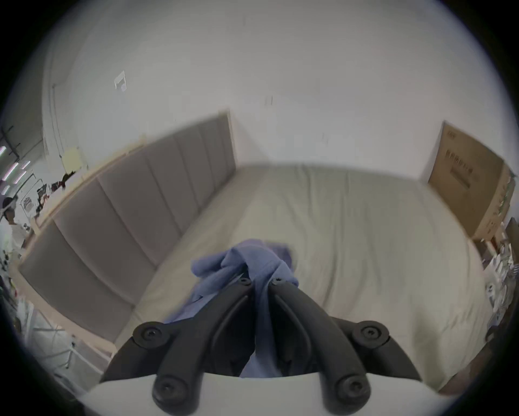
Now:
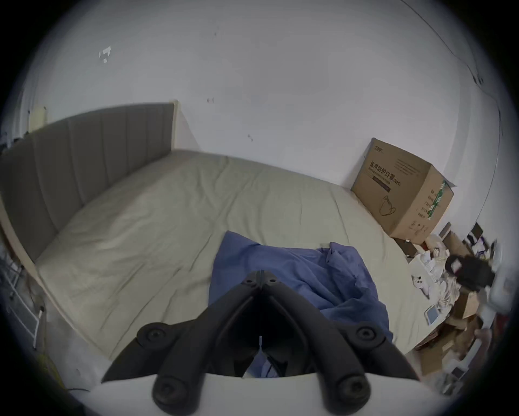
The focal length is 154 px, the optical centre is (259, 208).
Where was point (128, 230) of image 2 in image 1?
hidden
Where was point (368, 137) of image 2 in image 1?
[439, 120]
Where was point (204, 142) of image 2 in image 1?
[273, 152]
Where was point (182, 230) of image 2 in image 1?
[303, 290]
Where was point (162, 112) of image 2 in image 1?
[218, 128]
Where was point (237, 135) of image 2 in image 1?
[310, 138]
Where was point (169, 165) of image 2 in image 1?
[242, 188]
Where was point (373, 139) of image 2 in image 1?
[444, 122]
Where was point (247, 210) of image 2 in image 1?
[360, 243]
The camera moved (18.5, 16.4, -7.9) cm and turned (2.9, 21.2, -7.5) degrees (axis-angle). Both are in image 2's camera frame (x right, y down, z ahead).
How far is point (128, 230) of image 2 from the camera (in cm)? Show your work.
In image 1: hidden, so can't triangulate
Estimated depth ≈ 36.1 cm
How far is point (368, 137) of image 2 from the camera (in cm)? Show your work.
In image 1: (439, 120)
Lens distortion: too large to triangulate
Estimated depth ≈ 94.8 cm
